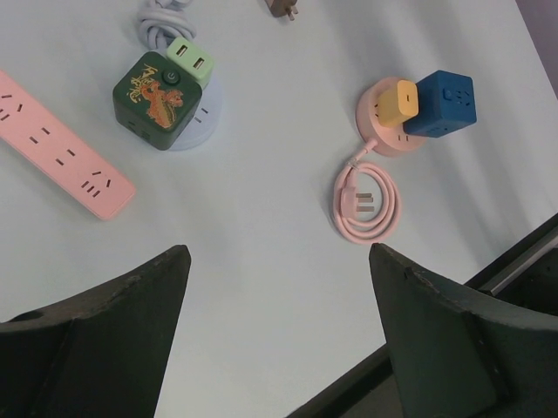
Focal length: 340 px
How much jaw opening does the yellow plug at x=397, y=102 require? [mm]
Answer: 53
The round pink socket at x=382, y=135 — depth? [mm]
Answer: 431
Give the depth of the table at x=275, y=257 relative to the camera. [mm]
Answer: 393
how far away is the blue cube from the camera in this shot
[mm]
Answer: 391
